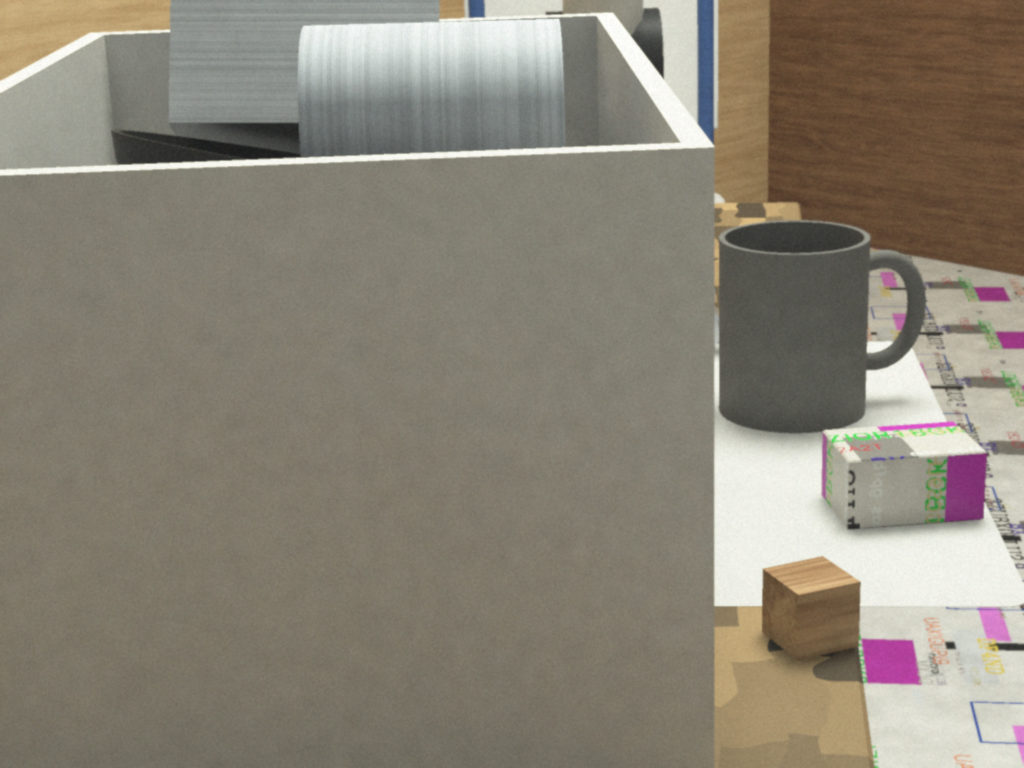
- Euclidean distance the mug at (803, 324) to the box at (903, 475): 13.7 cm.
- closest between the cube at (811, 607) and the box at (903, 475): The cube.
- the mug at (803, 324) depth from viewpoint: 89.3 cm.
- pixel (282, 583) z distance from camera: 53.8 cm.
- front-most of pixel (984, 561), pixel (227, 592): Pixel (227, 592).
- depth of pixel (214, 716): 55.2 cm.
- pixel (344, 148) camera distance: 62.7 cm.
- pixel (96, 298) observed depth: 50.9 cm.
